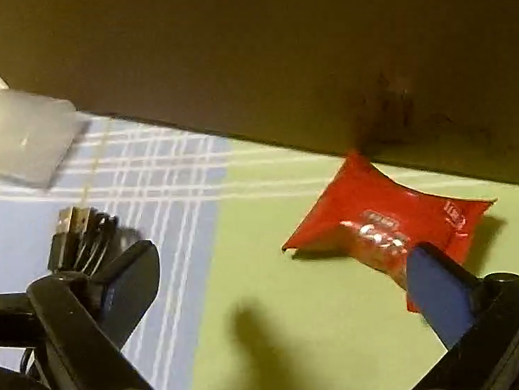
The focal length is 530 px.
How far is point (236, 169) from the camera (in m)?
0.237
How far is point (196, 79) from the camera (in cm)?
21.3
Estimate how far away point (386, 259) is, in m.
0.178
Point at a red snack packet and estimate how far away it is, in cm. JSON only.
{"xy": [367, 217], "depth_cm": 18.1}
